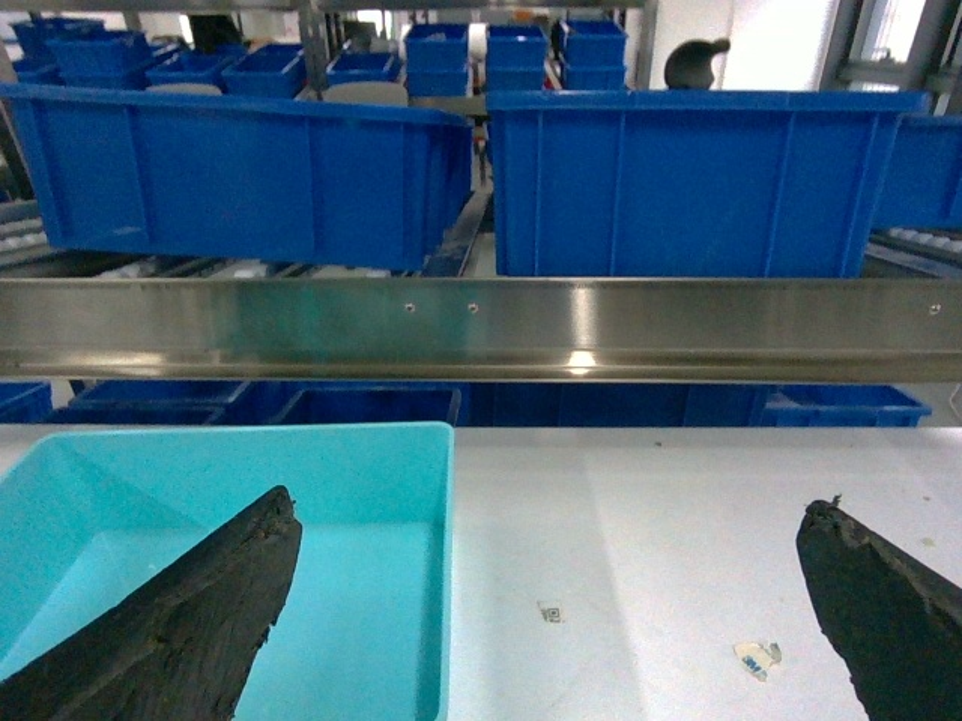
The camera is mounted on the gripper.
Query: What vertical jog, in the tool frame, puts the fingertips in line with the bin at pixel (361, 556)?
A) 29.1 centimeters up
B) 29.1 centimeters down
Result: B
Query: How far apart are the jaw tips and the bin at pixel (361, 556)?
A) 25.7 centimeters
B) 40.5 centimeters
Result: B
